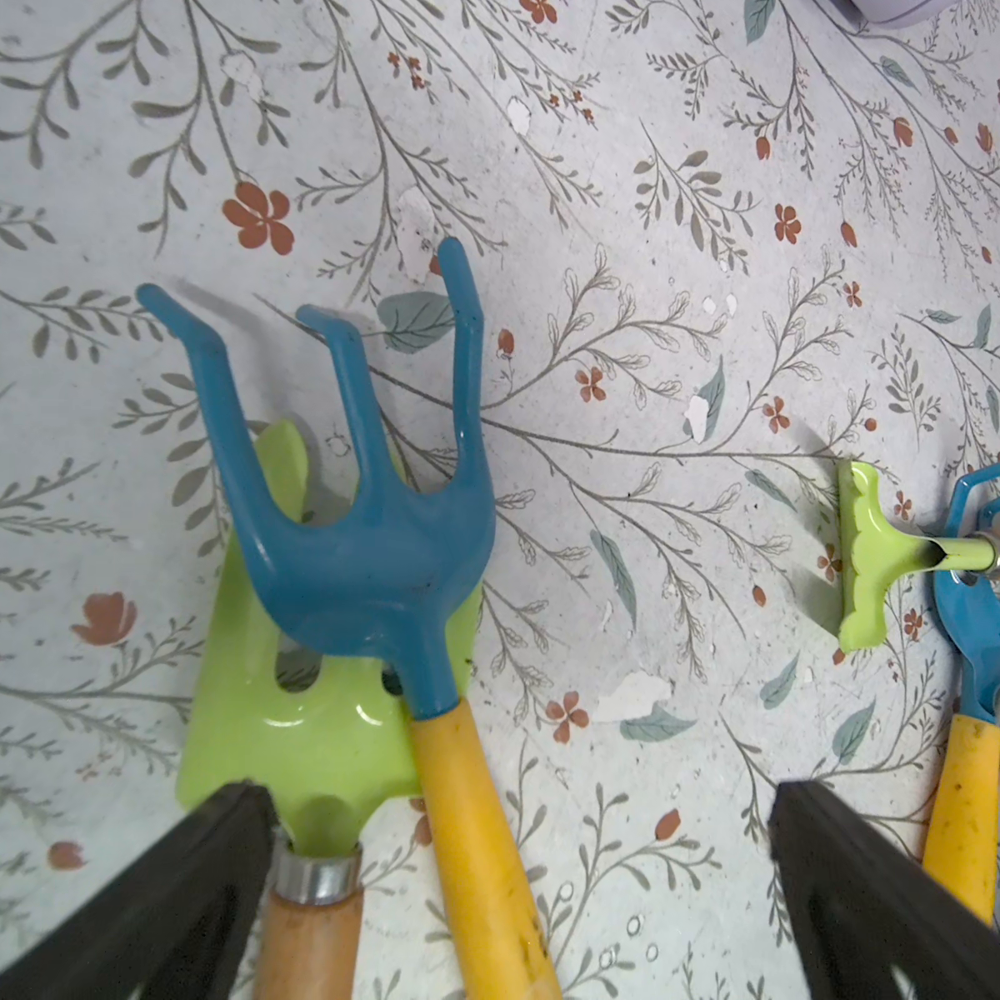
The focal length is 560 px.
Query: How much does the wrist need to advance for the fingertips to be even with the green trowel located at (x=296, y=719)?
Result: It's 3.5 cm.
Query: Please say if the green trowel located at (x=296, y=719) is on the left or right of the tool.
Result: Left, as far as I can tell.
